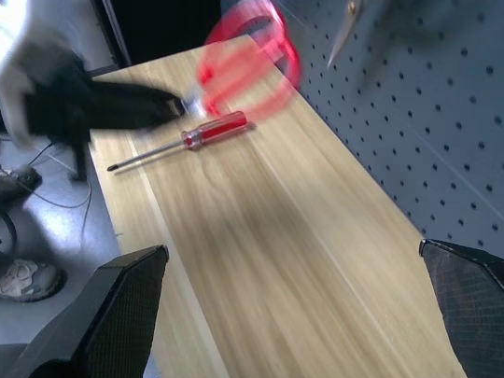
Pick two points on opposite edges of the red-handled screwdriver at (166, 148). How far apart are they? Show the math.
Physical span ≈ 18.3 cm
Opposite edges: (110, 171), (245, 118)
Span in the image = √((245 − 110)² + (171 − 118)²) = 145 px
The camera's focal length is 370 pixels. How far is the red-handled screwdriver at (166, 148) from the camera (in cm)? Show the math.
Depth = focal length × physical span ÷ span in the image = 370 × 18.3 ÷ 145 = 46.7 cm
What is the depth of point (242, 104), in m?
0.516
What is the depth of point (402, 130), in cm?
34.9
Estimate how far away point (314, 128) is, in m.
0.481
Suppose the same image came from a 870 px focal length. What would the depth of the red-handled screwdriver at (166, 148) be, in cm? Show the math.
Depth = focal length × physical span ÷ span in the image = 870 × 18.3 ÷ 145 = 109.8 cm
